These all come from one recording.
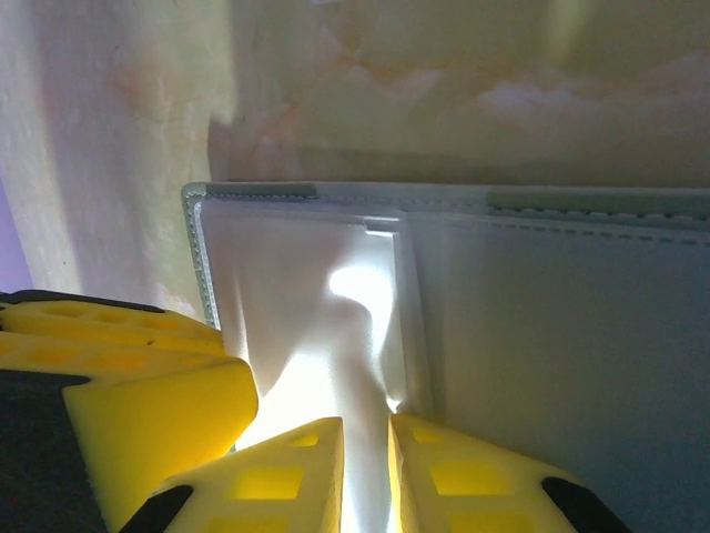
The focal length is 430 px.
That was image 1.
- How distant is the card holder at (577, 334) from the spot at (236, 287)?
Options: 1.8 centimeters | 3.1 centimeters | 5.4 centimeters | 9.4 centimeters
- 9.4 centimeters
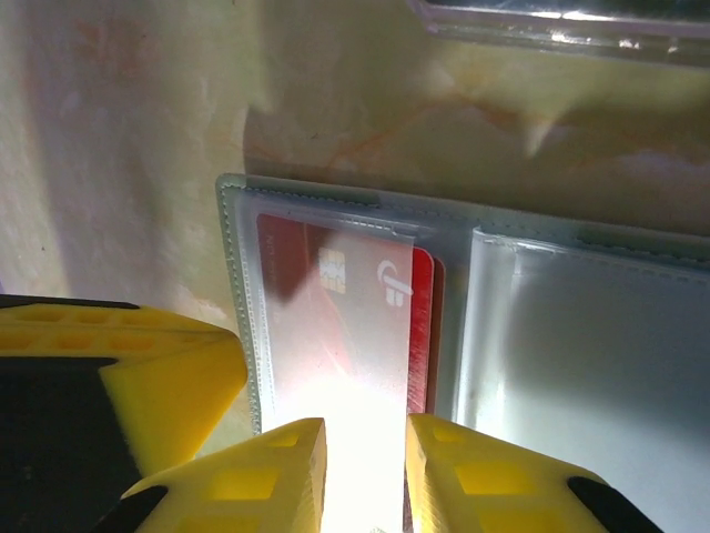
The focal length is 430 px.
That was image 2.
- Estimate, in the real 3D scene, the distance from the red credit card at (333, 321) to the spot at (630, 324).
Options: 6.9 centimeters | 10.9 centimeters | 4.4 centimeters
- 6.9 centimeters
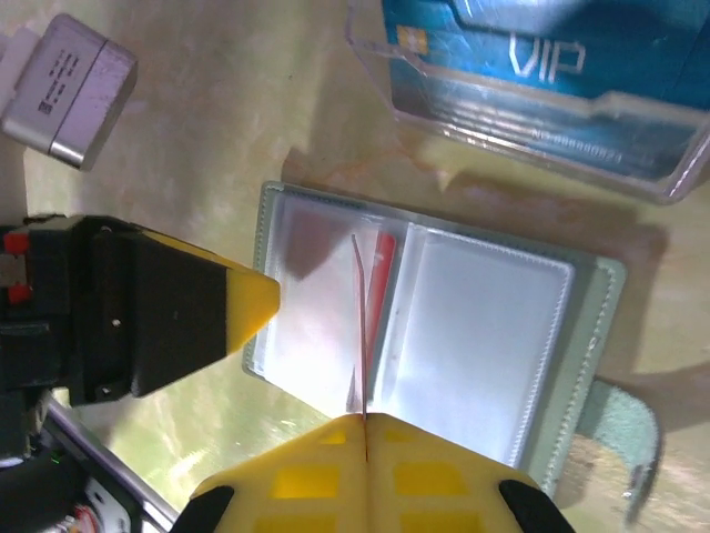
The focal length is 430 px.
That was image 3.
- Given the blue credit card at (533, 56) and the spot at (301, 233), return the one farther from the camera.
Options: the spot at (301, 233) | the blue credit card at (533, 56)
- the spot at (301, 233)
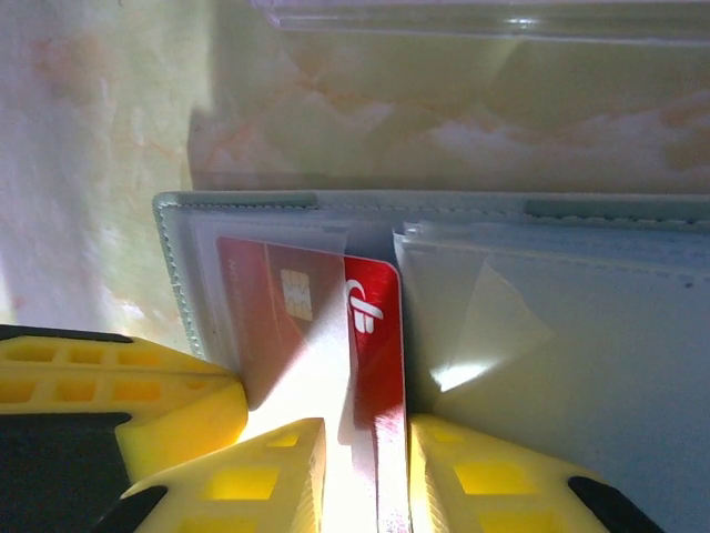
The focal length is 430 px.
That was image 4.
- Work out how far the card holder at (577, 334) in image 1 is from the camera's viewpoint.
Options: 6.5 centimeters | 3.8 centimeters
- 6.5 centimeters
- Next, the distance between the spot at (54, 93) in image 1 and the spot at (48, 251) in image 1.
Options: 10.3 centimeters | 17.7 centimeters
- 17.7 centimeters
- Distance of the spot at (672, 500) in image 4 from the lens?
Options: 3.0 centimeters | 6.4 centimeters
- 6.4 centimeters
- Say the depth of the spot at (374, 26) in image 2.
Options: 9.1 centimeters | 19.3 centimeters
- 9.1 centimeters
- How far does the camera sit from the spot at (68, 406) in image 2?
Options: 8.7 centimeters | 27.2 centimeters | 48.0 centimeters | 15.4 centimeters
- 8.7 centimeters
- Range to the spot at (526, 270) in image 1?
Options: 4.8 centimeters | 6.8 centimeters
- 6.8 centimeters
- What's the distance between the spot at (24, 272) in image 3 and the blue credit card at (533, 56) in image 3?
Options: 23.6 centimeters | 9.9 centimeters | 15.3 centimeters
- 15.3 centimeters
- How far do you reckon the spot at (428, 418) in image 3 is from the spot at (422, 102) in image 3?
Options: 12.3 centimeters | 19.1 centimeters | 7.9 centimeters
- 12.3 centimeters
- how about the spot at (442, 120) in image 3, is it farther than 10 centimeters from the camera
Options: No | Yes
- Yes
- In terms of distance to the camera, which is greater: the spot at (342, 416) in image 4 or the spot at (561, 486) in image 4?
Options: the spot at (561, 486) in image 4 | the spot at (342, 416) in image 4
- the spot at (342, 416) in image 4
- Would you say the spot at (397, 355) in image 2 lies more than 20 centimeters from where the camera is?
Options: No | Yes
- No
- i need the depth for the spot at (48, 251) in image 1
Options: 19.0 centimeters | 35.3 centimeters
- 35.3 centimeters
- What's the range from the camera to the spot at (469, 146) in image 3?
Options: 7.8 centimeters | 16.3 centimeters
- 16.3 centimeters
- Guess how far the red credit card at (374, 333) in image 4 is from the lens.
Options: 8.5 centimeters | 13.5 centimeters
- 8.5 centimeters
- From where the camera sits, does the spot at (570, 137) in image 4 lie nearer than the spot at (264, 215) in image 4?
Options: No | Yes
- Yes
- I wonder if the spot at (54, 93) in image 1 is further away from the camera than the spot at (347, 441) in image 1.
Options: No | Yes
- Yes
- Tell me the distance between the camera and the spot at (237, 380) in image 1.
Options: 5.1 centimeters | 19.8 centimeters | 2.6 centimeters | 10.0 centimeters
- 10.0 centimeters
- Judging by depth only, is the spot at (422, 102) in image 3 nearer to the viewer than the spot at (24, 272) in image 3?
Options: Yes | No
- No
